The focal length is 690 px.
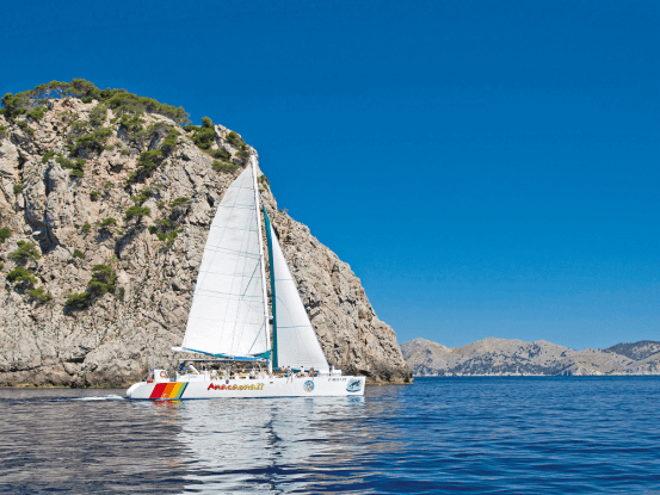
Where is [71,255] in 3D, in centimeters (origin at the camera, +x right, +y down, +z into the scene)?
(-2766, 90, 7543)

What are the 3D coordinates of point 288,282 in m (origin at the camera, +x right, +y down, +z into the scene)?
(-2.65, 2.22, 44.31)

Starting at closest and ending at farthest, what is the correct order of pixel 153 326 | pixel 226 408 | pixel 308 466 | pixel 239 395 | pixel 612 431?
pixel 308 466 < pixel 612 431 < pixel 226 408 < pixel 239 395 < pixel 153 326

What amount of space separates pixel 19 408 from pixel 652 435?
28134mm

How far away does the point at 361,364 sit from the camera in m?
74.4

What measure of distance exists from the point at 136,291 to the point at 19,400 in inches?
1183

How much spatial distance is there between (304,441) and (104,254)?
202 ft

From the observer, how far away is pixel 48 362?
2629 inches

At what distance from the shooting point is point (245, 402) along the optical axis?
39.6 meters

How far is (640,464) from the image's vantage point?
14713 millimetres

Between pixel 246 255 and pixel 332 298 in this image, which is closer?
pixel 246 255

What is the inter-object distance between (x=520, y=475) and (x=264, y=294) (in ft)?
105

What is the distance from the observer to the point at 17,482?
12789 millimetres

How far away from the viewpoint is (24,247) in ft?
243

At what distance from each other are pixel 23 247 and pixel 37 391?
75.6 feet

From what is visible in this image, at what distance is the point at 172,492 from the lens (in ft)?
38.3

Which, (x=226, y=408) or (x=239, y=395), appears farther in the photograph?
(x=239, y=395)

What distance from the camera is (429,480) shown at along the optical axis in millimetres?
12947

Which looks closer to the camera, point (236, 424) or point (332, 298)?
point (236, 424)

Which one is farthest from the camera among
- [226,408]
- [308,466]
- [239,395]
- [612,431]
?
[239,395]

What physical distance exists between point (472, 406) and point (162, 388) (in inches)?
725

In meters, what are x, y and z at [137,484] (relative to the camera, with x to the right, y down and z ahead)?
(-3.39, 4.21, 12.39)

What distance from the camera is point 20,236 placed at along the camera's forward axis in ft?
251
